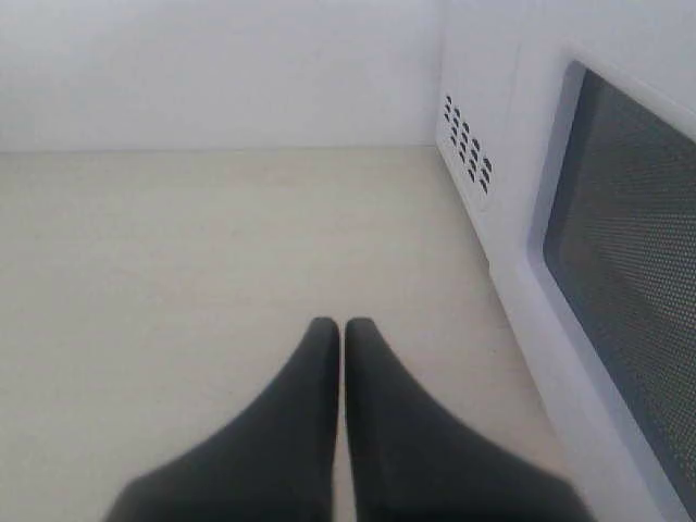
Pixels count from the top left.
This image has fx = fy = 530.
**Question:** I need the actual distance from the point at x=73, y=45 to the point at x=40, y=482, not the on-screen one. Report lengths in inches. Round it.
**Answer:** ~19 in

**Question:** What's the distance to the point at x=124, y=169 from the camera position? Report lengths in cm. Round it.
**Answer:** ~65 cm

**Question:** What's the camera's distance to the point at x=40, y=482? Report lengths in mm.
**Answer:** ~303 mm

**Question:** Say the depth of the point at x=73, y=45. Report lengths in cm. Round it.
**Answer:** ~59 cm

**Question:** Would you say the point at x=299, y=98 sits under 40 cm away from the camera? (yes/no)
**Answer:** No

